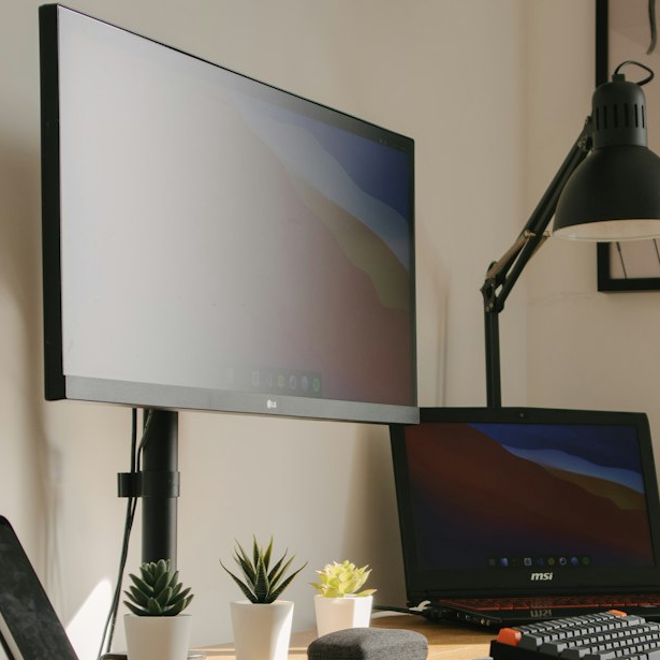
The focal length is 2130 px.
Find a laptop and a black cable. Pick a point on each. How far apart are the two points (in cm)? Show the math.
Laptop: at (536, 516), depth ≈ 301.4 cm
Black cable: at (127, 536), depth ≈ 242.3 cm
Difference in the image plane ≈ 49.6 cm
Depth difference = 301.4 - 242.3 = 59.1 cm
Total distance = √(difference in the image plane² + depth difference²) = √(49.6² + 59.1²) = 77.2 cm
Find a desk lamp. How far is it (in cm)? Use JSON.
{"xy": [594, 199], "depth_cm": 266.6}
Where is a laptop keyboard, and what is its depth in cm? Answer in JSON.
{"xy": [584, 601], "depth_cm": 284.9}
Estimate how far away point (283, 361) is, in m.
2.44
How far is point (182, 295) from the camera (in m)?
2.28
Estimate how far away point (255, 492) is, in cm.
272.9
